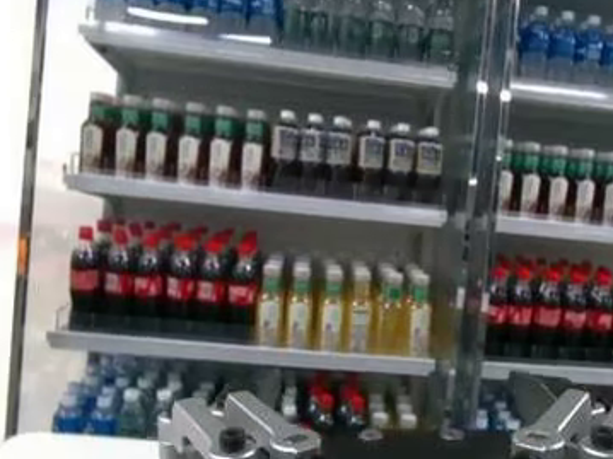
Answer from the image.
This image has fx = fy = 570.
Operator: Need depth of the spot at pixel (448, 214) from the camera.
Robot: approx. 1.33 m
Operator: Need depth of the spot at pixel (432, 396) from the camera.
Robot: approx. 1.32 m
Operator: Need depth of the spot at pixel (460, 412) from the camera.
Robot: approx. 1.25 m
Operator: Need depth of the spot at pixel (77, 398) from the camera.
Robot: approx. 1.36 m
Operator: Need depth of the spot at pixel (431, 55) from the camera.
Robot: approx. 1.41 m
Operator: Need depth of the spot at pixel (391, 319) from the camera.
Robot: approx. 1.35 m
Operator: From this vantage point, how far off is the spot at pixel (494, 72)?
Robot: approx. 1.23 m
